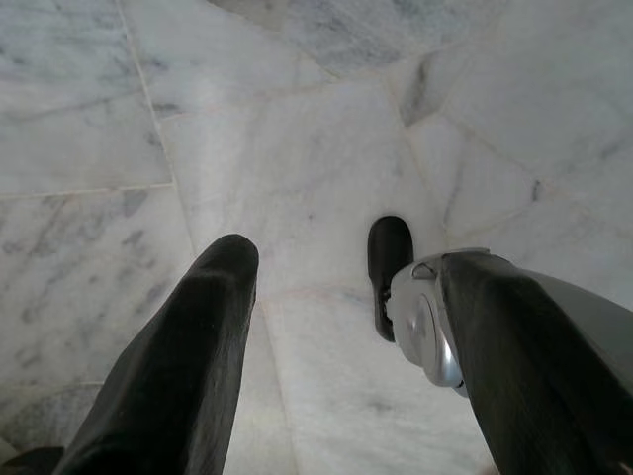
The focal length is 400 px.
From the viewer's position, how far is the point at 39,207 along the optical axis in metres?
0.658

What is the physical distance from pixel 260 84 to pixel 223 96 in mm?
62

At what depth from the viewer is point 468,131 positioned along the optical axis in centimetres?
62.5

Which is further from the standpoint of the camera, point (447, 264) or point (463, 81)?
point (463, 81)

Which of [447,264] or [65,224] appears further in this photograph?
[65,224]

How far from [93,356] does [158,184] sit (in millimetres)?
308

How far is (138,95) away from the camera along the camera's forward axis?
0.638 metres

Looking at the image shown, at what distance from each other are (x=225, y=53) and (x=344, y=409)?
598 millimetres

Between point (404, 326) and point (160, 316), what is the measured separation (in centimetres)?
27.7

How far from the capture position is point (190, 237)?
64.8 centimetres

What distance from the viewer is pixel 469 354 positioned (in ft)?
0.286

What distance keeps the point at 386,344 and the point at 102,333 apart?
0.468 meters

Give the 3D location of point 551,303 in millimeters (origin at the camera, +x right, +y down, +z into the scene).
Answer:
(40, 11, 69)

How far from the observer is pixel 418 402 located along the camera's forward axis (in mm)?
647

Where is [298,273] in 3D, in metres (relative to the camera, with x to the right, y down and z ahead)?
(-0.035, 0.056, 0.644)

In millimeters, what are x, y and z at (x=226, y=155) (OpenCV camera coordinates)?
(-150, -131, 637)

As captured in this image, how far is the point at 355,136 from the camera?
62.8cm

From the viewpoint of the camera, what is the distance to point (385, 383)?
64.7 centimetres

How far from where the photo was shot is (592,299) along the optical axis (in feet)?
0.517

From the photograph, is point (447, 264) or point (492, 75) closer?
point (447, 264)

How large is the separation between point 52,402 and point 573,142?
94.7cm
